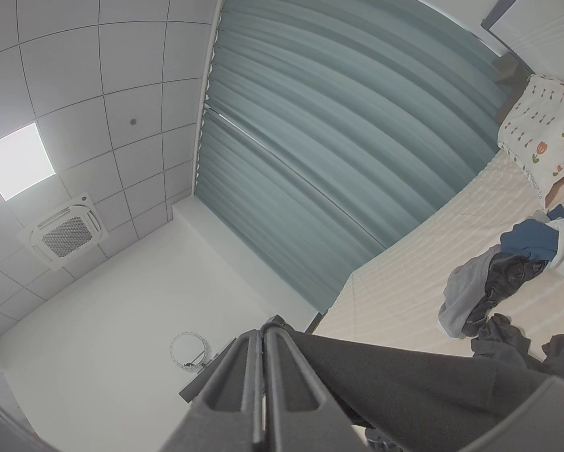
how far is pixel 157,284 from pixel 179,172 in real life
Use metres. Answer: Approx. 1.711 metres.
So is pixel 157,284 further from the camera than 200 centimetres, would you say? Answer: Yes.
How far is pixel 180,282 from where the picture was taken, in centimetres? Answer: Approx. 286.6 centimetres.
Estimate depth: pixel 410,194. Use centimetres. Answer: Approx. 150.6 centimetres.
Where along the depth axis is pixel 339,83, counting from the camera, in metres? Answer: Approx. 1.373 metres.
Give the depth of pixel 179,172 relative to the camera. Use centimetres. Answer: Approx. 276.1 centimetres.
